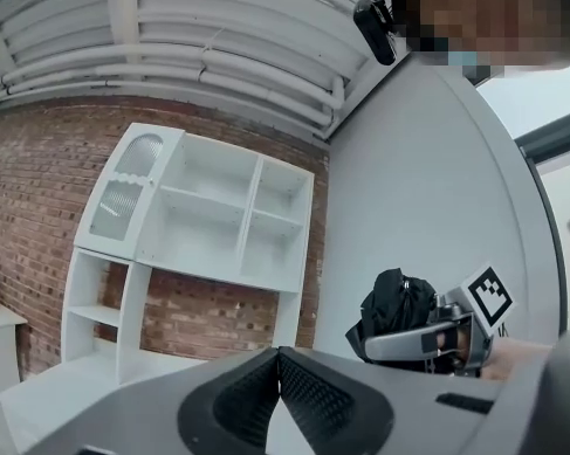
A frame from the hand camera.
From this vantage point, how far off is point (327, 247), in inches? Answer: About 48.6 inches
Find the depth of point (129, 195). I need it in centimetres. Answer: About 59.3 centimetres
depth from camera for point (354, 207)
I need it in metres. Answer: About 1.092 metres
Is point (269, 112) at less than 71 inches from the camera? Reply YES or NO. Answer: YES
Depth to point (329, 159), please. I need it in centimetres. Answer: About 157.2 centimetres
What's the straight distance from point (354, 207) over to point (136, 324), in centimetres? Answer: About 133.4 centimetres
